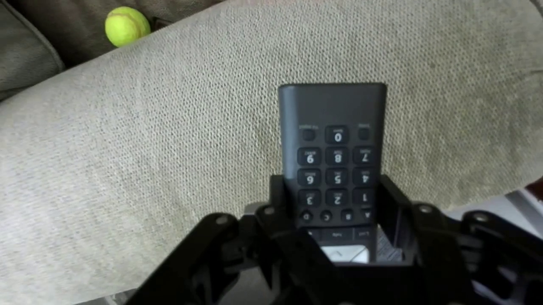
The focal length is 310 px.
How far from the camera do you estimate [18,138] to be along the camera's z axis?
320 millimetres

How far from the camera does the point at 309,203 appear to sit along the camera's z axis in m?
0.15

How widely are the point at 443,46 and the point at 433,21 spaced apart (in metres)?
0.02

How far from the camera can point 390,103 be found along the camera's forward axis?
243 mm

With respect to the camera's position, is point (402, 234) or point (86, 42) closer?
point (402, 234)

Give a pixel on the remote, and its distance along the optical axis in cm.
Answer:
(335, 107), 14.0 cm

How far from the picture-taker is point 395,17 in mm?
243

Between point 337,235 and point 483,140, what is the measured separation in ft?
0.58

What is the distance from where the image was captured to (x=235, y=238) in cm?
11.4

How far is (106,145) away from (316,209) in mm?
225

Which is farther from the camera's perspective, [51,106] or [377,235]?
[51,106]

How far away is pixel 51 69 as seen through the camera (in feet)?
1.43

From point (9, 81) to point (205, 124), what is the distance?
1.029 feet

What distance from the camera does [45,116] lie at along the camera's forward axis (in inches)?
12.56

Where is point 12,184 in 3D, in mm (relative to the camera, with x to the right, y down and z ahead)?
(-262, 30, 311)

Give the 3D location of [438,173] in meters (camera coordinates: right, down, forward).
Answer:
(0.139, 0.016, 0.262)

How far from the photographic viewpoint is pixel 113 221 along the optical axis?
293 millimetres

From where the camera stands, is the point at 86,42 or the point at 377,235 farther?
the point at 86,42
